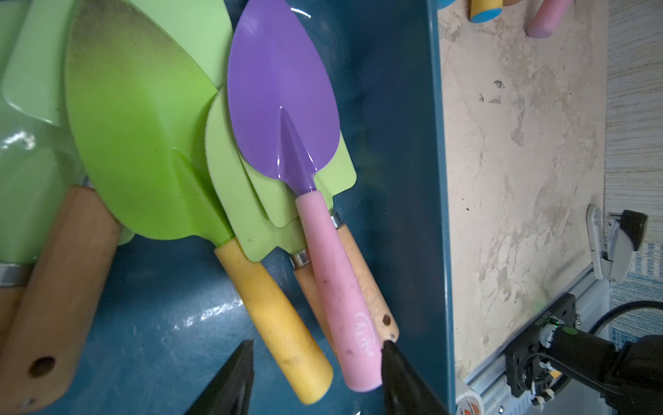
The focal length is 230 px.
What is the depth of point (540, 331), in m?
0.33
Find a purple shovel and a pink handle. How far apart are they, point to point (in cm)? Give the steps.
Purple shovel: pixel (284, 113), depth ≈ 13.4 cm
Pink handle: pixel (353, 330), depth ≈ 12.4 cm
Offset in the image plane ≈ 11.9 cm
Depth offset = 13.4 - 12.4 = 1.0 cm
Distance = √(offset in the image plane² + depth offset²) = √(11.9² + 1.0²) = 11.9 cm
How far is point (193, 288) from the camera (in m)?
0.14
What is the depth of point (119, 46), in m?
0.09
